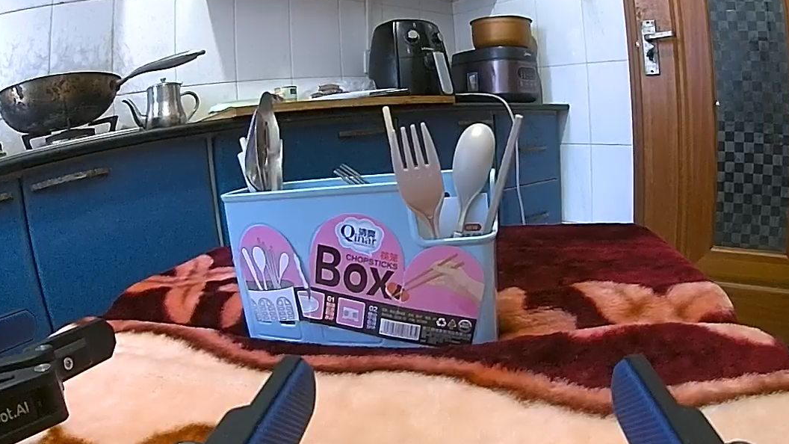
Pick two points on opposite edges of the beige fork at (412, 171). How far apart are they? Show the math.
True size ~ 2.6 cm
Edge pixels: (394, 176), (439, 165)
Size in pixels = sqrt((439 - 394)**2 + (176 - 165)**2) = 46 px
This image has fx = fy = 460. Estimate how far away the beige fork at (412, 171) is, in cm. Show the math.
Depth = focal length * true size / size in pixels = 460 * 2.6 / 46 = 26.0 cm
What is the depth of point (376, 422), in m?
0.209
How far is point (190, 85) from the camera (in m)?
1.110
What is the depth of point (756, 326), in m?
1.238
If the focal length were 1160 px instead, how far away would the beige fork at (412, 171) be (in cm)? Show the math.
Depth = focal length * true size / size in pixels = 1160 * 2.6 / 46 = 65.6 cm
